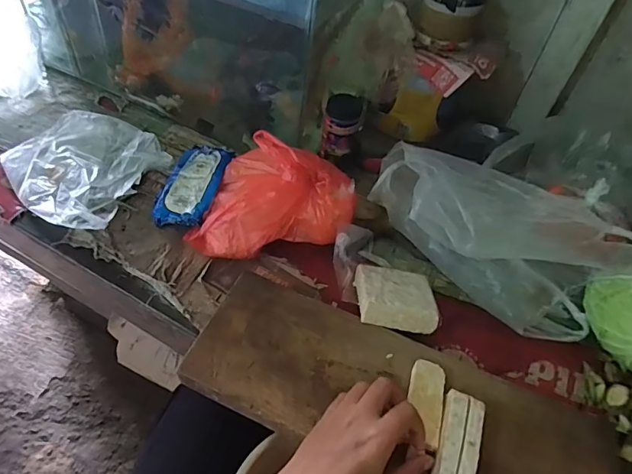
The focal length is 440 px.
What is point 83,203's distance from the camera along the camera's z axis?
0.59 m

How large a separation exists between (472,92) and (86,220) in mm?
663

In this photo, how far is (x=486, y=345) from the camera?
551 mm

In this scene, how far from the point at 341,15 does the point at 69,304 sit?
3.677 feet

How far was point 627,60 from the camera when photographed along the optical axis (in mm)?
720

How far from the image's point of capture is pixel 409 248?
24.72 inches

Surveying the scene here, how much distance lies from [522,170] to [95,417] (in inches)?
42.49

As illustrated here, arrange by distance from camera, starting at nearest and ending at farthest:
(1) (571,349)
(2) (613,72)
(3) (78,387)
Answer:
(1) (571,349), (2) (613,72), (3) (78,387)

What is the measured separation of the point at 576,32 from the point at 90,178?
29.91 inches

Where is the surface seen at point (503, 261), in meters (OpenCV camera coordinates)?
(0.240, 0.032, 0.595)

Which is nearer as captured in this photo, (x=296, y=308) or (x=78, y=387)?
(x=296, y=308)

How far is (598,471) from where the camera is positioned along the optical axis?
43.3 centimetres

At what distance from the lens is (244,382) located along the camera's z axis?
449 millimetres

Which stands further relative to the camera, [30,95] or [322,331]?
[30,95]

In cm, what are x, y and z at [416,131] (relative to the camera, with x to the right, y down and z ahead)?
(17.1, -18.1, 77.8)

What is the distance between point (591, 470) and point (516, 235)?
26.1cm

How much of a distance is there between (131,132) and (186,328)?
0.36 m

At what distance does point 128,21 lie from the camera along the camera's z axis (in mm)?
701

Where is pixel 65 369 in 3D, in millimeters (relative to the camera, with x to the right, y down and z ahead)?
(-666, 352, 1131)

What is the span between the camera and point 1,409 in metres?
1.05

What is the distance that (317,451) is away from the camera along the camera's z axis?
377mm

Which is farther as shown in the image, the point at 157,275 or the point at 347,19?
the point at 347,19

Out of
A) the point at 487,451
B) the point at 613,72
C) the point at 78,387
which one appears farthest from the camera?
the point at 78,387
